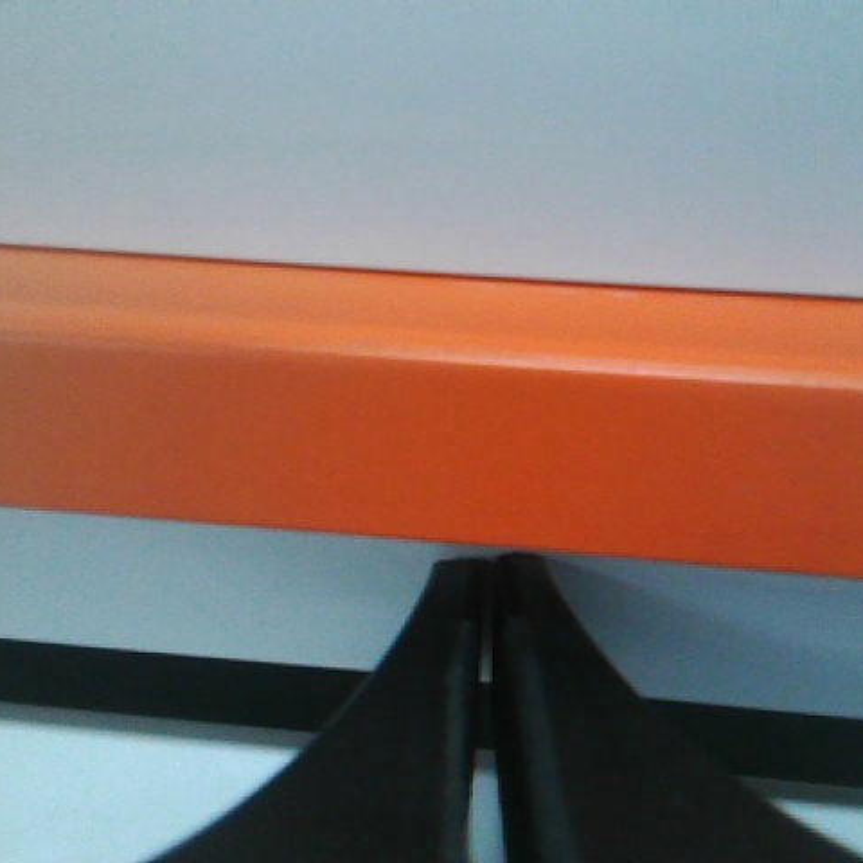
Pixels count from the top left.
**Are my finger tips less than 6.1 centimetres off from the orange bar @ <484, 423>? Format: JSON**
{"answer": true}

